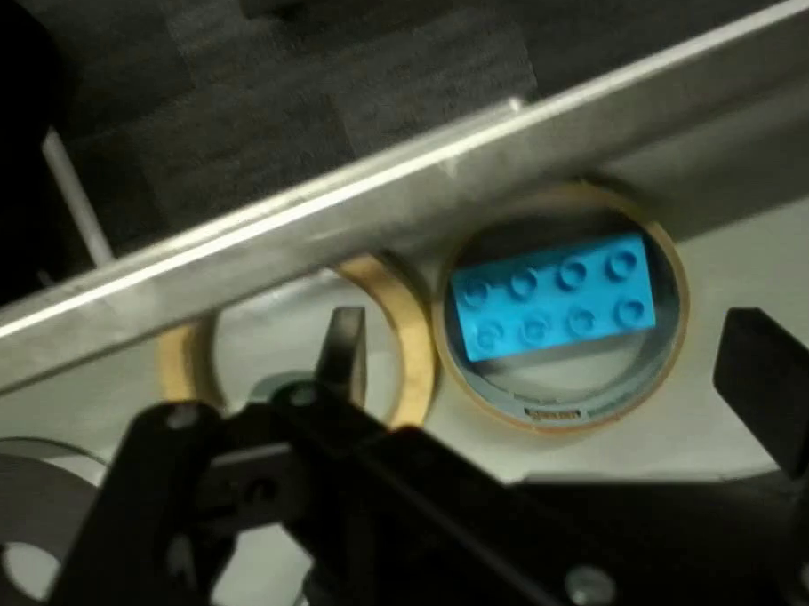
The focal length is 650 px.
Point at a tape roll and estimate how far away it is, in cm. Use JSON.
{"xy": [603, 405], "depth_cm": 22.9}
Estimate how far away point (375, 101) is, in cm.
103.8
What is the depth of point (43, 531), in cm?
26.2
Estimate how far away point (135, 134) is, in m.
1.073
